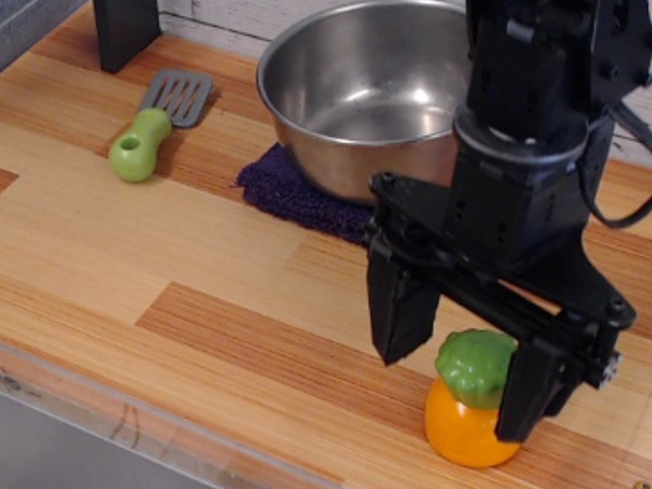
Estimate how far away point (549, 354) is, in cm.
34.0
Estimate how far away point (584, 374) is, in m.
0.35
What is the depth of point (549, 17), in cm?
30.7
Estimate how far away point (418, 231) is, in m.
0.38
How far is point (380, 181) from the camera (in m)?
0.38
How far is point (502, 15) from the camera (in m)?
0.31
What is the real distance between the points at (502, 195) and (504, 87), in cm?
3.4
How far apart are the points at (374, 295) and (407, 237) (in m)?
0.03
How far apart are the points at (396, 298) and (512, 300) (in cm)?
4.3
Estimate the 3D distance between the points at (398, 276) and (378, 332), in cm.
3.0
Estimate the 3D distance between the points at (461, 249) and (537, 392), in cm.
5.2
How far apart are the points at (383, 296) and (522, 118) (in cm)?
9.6
